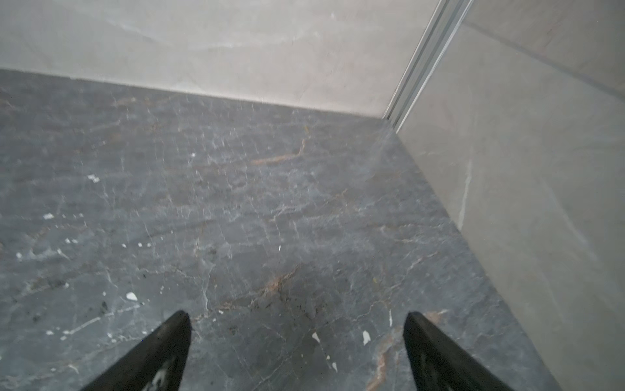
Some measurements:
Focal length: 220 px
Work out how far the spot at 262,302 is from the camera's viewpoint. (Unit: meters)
About 0.205 m from the camera.
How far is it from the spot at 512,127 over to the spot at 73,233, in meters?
About 0.542 m.
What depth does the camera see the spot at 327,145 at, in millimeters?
I'd say 383 mm.
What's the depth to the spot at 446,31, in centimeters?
Close to 39.6 cm.
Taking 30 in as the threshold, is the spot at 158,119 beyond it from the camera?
nope
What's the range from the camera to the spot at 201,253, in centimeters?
22.3 cm or so.
